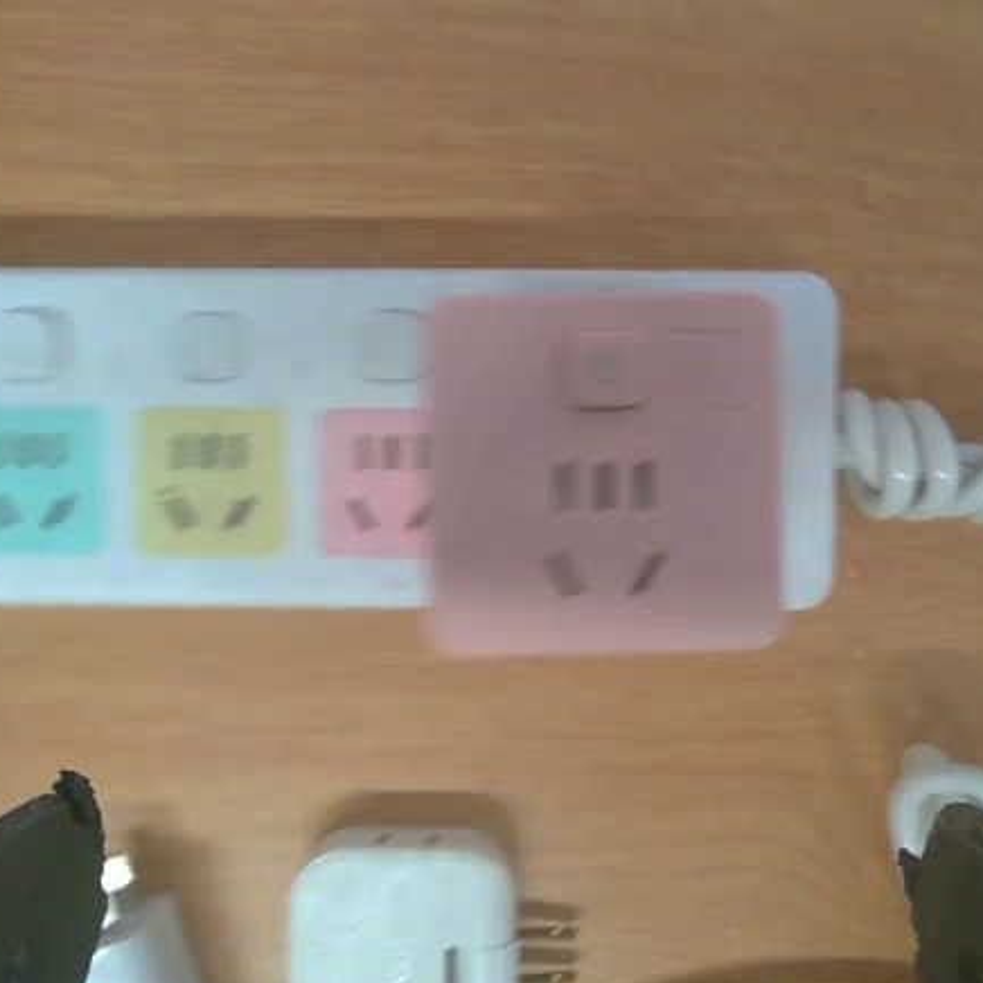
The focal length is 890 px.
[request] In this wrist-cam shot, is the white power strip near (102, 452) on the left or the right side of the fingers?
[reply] left
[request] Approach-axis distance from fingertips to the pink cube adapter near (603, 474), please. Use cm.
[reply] 6 cm
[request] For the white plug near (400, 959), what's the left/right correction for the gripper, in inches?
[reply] 1 in to the left
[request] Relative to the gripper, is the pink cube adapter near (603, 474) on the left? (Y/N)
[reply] N
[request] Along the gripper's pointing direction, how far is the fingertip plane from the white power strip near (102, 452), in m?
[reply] 0.12 m
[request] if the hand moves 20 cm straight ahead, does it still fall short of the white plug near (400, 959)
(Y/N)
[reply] N
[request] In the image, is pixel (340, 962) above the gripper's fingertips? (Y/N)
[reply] N
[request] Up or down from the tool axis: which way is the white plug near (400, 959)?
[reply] down
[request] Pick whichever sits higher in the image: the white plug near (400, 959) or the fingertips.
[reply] the fingertips
